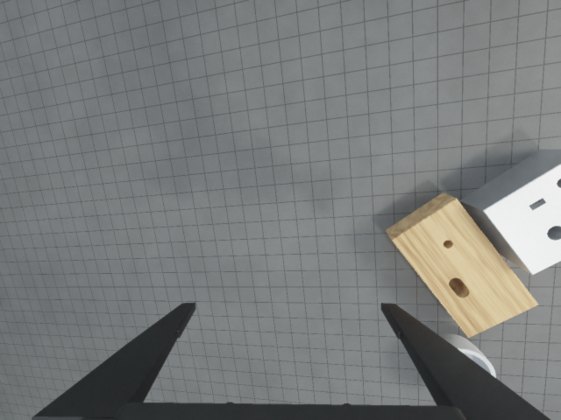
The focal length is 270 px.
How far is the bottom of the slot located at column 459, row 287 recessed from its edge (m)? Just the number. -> 0.016
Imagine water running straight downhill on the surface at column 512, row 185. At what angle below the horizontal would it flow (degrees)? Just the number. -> 90
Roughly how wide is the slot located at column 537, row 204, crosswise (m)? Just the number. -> 0.004
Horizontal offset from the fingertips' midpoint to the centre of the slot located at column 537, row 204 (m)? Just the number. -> 0.159
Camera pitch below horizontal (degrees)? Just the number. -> 73
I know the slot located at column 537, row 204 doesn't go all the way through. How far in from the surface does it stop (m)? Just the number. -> 0.005
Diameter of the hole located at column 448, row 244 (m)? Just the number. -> 0.006
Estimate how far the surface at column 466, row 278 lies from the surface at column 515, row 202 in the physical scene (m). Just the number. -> 0.063
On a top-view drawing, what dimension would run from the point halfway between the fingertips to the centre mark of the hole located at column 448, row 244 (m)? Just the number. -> 0.108
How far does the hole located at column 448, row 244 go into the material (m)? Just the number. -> 0.006
